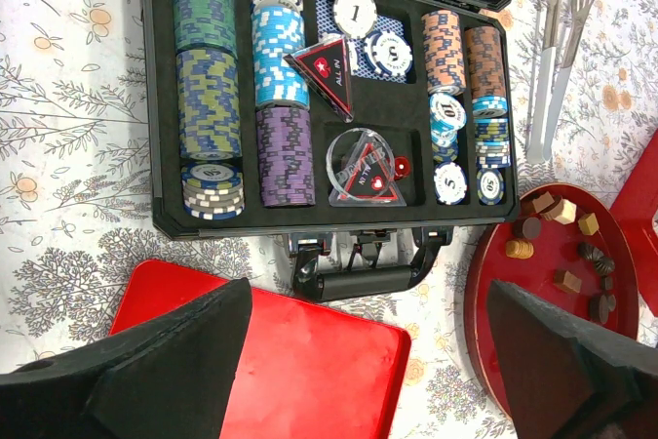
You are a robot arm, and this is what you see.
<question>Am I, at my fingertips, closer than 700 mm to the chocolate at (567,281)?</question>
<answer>Yes.</answer>
